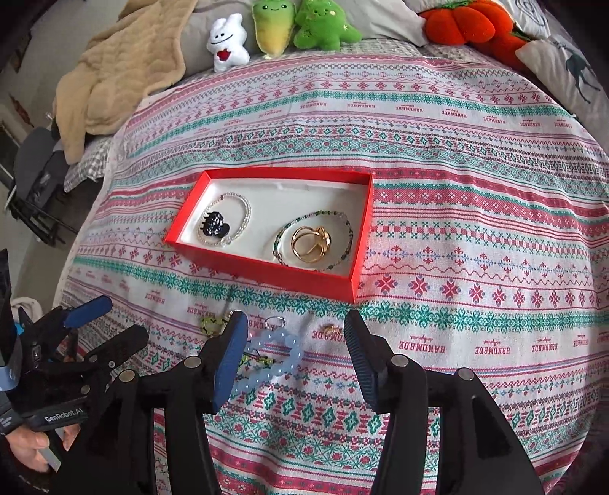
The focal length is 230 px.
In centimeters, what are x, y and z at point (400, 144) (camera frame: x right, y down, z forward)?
(12.7, -14.1, 24.7)

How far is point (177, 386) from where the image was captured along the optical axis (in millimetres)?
63

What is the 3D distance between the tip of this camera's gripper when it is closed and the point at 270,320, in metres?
0.08

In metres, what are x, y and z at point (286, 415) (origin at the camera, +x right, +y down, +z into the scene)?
(-0.009, 0.131, 0.163)

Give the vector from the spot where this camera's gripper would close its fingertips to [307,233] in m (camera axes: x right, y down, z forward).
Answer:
(0.006, -0.056, 0.054)

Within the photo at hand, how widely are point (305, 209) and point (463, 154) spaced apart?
21.9cm

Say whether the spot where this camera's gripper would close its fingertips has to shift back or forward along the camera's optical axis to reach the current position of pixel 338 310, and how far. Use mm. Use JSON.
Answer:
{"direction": "forward", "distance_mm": 60}

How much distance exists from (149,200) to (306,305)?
1.008 ft

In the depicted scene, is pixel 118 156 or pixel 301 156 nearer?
pixel 301 156

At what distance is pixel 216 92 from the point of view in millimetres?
379

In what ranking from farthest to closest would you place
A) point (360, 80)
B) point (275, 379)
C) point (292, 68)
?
1. point (292, 68)
2. point (360, 80)
3. point (275, 379)

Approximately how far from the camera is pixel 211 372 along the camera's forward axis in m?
0.07

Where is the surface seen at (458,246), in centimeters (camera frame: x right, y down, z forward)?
(14.7, -1.0, 17.7)

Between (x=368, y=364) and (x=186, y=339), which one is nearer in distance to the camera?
(x=368, y=364)

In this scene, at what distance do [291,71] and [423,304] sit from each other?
1.401 feet

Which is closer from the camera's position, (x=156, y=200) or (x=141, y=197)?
(x=156, y=200)

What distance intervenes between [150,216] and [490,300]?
16.84 inches

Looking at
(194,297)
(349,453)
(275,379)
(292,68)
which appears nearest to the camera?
(349,453)

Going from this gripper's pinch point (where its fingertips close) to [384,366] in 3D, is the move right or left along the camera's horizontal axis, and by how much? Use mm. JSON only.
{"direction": "right", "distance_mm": 30}

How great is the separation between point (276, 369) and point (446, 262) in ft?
0.58

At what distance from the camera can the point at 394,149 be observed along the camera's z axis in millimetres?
239

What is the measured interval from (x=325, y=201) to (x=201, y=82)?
481mm

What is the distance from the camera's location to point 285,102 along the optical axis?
1.067 ft

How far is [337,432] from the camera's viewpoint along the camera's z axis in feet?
0.46

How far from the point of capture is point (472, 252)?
0.17 meters

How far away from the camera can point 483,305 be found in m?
0.15

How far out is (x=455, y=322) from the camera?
0.511 ft
